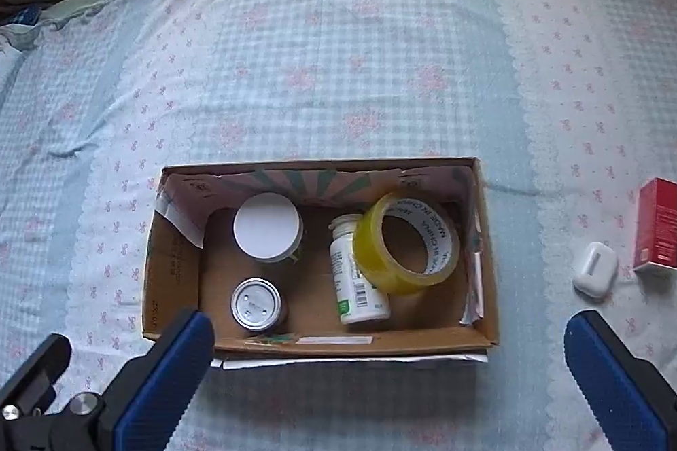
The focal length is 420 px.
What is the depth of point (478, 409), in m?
0.363
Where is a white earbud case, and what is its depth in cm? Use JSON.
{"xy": [595, 268], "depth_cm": 39.4}
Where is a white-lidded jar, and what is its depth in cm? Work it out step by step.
Pixel: (267, 232)
Edges: (267, 192), (267, 262)
Apparent size = 262 − 192 = 70 px
Physical size ≈ 6.9 cm
Distance from the camera = focal length × physical size ÷ apparent size = 420 × 6.9 ÷ 70 = 41.4 cm
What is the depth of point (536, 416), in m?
0.355
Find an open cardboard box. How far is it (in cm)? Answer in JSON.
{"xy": [175, 268], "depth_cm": 37.8}
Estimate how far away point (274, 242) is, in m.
0.384
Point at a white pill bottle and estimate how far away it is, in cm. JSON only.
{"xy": [357, 275], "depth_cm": 37.7}
